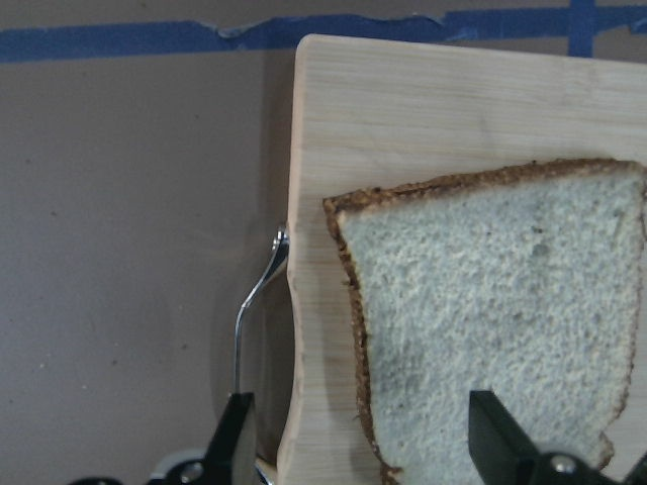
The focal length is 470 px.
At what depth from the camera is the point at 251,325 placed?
18.0cm

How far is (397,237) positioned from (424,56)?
2.41 inches

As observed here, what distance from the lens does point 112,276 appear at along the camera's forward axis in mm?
168

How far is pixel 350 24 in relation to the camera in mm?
158

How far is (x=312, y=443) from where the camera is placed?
18.2cm

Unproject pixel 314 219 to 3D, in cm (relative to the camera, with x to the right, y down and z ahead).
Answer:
(-0.5, -0.7, 16.1)

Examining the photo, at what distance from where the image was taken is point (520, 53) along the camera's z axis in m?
0.16

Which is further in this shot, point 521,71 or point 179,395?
point 179,395

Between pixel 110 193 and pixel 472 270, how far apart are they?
0.414 feet

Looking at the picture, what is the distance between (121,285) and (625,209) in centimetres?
18.1

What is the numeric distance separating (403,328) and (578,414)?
0.08 meters

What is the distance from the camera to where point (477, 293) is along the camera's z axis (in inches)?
6.22

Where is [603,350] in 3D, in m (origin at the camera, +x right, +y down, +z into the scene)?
(0.102, 0.042, 0.174)

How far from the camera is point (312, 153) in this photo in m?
0.16

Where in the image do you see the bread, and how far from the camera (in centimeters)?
[495,323], 16.2 centimeters

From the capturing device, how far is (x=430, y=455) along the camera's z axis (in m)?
0.17

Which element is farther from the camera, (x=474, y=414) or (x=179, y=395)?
(x=179, y=395)

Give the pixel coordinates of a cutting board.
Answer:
[404,111]
